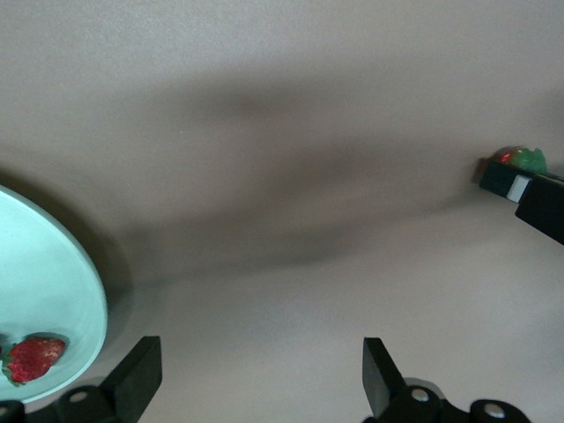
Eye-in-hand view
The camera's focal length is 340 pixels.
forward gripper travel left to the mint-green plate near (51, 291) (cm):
8.2
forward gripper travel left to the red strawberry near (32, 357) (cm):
7.8
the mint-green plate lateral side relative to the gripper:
left
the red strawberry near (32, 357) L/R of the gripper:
left
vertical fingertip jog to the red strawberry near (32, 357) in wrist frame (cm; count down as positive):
4.8
